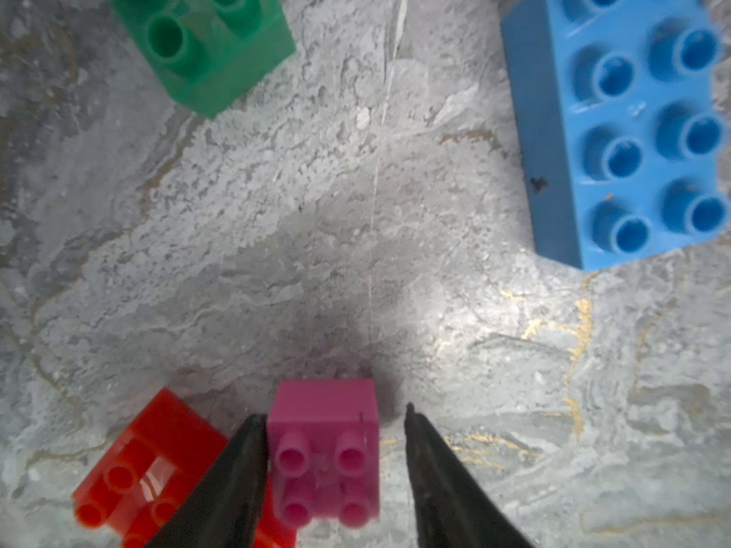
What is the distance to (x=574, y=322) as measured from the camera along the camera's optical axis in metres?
0.104

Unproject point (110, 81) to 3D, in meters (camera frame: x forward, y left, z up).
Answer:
(0.079, 0.074, 0.052)

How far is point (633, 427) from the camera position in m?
0.114

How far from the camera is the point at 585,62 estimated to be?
0.071 metres

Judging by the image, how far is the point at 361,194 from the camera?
9.1 cm

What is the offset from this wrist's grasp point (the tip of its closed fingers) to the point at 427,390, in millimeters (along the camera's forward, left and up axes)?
(10, -29, 10)

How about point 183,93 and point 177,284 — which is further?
point 177,284

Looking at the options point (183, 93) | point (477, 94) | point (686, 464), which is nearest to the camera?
point (183, 93)

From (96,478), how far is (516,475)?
134 mm

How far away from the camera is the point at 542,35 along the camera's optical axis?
0.236ft

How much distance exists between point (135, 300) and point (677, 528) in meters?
0.202

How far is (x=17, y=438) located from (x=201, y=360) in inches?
3.05

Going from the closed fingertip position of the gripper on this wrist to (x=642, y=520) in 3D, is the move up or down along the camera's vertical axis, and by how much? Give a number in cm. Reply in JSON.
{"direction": "down", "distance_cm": 3.6}

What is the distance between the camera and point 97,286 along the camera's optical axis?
9.2cm

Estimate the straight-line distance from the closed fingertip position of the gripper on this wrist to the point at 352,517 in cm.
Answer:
2.0

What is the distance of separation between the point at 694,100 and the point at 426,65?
0.060 m

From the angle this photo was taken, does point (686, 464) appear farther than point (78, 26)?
Yes

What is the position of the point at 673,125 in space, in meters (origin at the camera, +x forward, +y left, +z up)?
(0.073, -0.067, 0.031)

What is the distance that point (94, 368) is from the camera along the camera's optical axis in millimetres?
99

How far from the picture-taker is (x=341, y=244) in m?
0.094

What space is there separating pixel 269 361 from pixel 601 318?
10.7cm

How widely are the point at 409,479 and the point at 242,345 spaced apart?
0.244ft

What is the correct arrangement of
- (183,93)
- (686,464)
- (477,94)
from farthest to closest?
(686,464) > (477,94) > (183,93)

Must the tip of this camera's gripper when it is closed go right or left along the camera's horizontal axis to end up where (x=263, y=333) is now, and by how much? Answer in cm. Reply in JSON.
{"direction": "left", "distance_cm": 2.5}

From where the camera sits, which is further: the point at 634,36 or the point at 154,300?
the point at 154,300

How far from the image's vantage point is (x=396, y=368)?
104mm

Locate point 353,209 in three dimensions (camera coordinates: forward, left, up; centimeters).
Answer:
(9.2, 0.4, 1.8)
